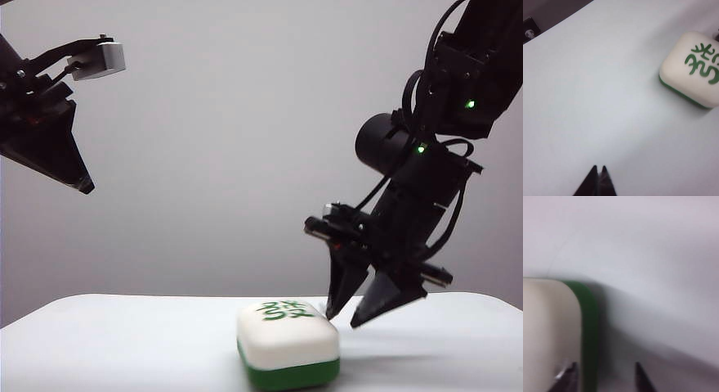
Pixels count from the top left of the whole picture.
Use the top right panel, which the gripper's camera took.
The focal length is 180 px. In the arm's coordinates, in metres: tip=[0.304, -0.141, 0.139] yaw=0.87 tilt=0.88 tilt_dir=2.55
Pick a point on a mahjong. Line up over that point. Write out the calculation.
Mahjong: at (701, 69)
Where the gripper would land: (625, 170)
Gap right in the picture ≈ 0.104 m
Gap up in the picture ≈ 0.127 m
Picture right, in the arm's axes = (cos(yaw), sin(yaw)) = (cos(0.87), sin(0.87)) = (0.645, 0.764)
Picture up, in the arm's axes = (-sin(yaw), cos(yaw)) = (-0.764, 0.645)
Move = gap right × picture right + gap up × picture up = 0.104 × (0.645, 0.764) + 0.127 × (-0.764, 0.645) = (-0.030, 0.161) m
New position = tip + move = (0.304, -0.141) + (-0.030, 0.161) = (0.274, 0.020) m
Length of the move = √((-0.030)² + 0.161²) = 0.164 m
Lined up already (within 0.02 m)? 0.164 ≥ 0.02, so no
